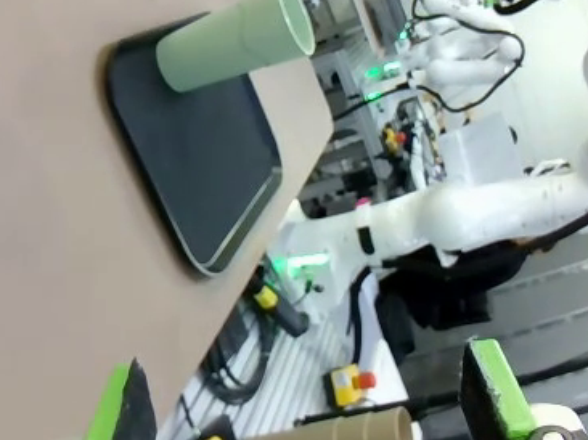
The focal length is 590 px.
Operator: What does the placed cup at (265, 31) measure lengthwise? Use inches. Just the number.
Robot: 6.9
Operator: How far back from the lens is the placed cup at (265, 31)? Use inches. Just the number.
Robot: 22.3
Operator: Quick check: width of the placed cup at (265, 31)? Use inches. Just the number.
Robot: 2.8
